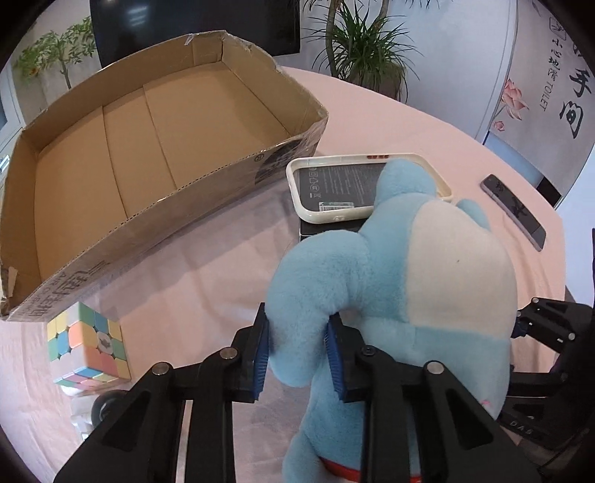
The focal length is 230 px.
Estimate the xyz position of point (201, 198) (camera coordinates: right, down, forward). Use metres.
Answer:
(-0.083, -0.043, 0.188)

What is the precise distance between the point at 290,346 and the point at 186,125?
291 mm

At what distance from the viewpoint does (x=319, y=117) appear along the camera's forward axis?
0.723ft

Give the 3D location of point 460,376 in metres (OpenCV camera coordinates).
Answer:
(0.077, 0.060, 0.073)

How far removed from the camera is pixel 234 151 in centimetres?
25.0

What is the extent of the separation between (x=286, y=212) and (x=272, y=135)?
111mm

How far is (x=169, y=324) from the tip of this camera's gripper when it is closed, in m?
0.123

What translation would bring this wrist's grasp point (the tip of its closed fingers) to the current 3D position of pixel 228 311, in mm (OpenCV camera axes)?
(-56, 20, 51)

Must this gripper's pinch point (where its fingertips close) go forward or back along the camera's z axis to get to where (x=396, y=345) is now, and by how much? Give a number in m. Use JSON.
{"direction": "back", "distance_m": 0.041}

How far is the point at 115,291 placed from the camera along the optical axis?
0.613 ft

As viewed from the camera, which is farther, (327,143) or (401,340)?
(327,143)

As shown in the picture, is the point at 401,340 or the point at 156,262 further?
the point at 156,262

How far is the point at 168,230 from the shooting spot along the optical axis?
19.3 cm

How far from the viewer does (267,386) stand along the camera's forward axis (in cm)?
14.8

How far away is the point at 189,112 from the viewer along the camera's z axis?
0.255 meters

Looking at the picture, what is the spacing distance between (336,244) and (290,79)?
0.234 metres

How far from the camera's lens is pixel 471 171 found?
1.038 ft

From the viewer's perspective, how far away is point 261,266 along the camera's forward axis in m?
0.207

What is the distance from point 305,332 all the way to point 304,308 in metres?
0.011

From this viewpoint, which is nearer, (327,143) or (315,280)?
(315,280)

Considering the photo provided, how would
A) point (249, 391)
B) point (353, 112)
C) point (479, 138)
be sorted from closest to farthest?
point (249, 391) < point (353, 112) < point (479, 138)

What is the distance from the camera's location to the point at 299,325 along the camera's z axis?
0.313 ft

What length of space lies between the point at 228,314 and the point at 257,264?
0.054 m

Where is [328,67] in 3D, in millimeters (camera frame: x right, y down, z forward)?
(209, -1154, 1129)

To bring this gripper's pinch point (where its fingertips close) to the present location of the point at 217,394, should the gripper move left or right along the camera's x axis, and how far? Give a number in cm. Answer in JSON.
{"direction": "left", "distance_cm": 2.3}

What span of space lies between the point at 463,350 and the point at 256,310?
0.500ft

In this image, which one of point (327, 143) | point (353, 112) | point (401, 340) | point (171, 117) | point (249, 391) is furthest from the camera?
point (353, 112)
